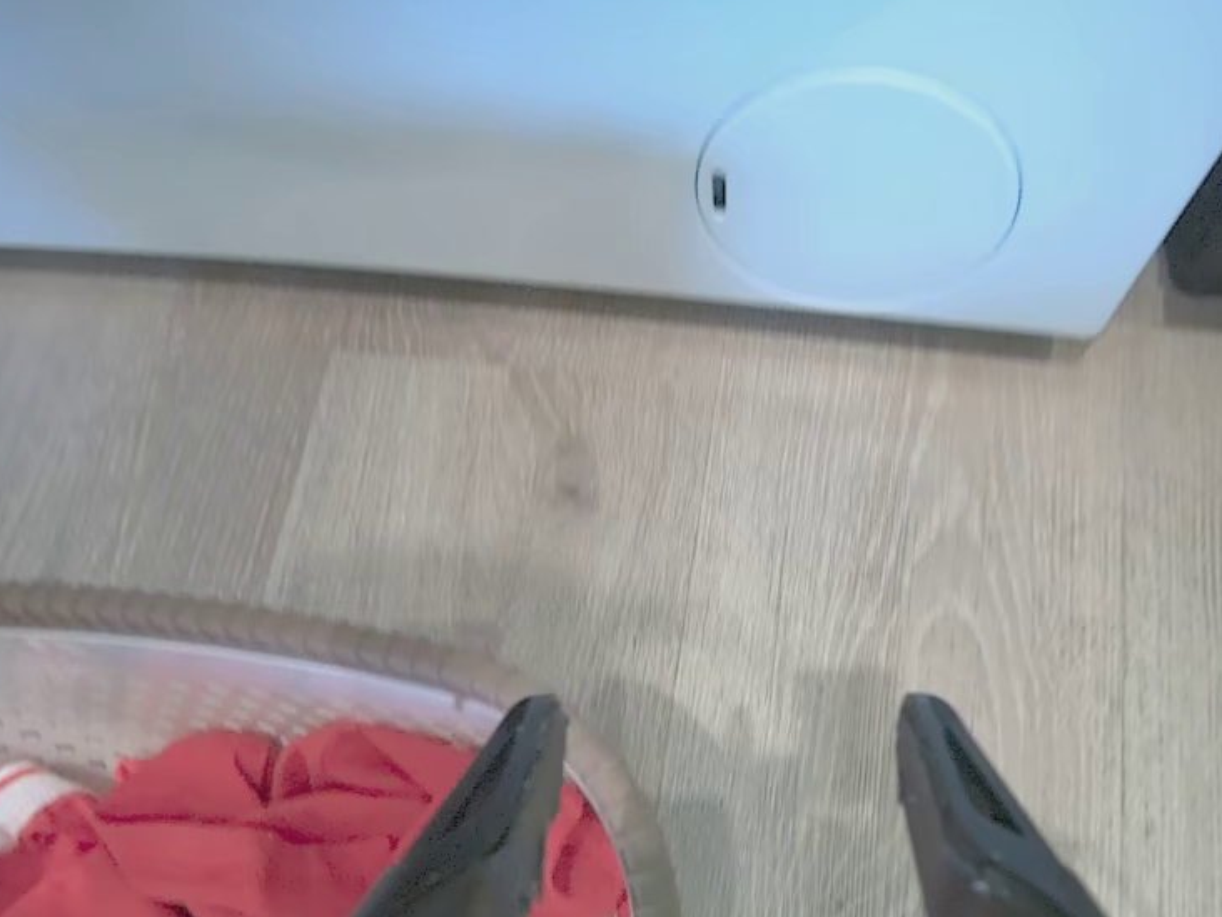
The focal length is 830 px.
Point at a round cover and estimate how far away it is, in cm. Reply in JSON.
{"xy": [858, 186], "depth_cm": 27.4}
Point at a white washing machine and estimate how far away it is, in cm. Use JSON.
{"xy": [321, 136], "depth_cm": 28.1}
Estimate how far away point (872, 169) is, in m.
0.265
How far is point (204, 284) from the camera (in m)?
0.400
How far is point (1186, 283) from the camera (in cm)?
35.4
